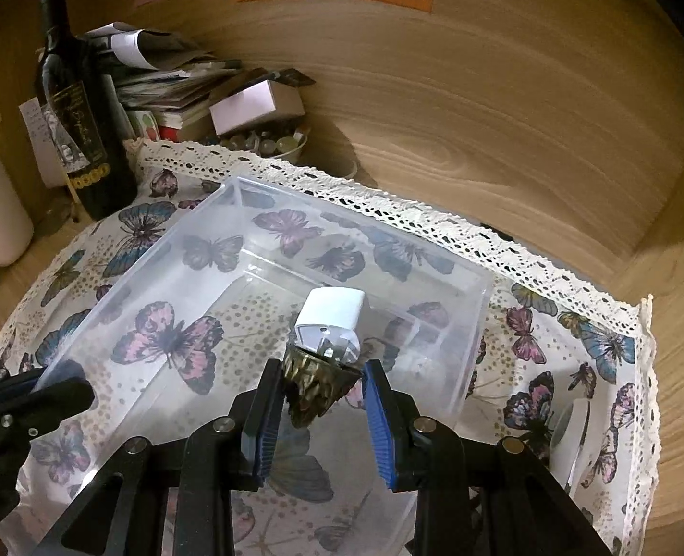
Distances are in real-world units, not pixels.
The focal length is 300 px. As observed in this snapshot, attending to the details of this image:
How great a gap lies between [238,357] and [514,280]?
24.0cm

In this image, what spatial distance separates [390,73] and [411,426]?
11.64 inches

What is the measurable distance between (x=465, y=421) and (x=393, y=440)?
124 millimetres

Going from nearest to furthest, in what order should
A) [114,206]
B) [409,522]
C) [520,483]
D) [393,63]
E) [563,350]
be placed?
[520,483] < [409,522] < [563,350] < [393,63] < [114,206]

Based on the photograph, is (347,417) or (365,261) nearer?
(347,417)

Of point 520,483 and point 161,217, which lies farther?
point 161,217

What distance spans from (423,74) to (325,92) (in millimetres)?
106

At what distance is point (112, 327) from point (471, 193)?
0.362 m

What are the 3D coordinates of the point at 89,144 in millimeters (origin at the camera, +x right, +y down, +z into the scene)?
(-243, -139, 190)

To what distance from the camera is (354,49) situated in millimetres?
231

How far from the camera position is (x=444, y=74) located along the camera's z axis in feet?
0.727

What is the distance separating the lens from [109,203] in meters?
0.248

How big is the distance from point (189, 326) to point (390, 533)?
0.183 metres

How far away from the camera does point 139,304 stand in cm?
18.3

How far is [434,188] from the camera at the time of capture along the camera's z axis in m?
0.315

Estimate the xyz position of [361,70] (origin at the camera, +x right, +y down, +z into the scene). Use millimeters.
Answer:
(23, -209, 247)

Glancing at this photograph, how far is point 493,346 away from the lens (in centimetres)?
20.0

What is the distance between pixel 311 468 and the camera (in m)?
0.137

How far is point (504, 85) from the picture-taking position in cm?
20.4

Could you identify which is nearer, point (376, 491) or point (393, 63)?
point (376, 491)

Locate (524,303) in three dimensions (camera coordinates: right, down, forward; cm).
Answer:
(16.3, 2.0, 22.8)

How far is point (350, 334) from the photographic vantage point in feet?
0.495

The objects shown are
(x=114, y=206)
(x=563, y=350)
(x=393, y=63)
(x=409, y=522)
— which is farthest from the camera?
(x=114, y=206)
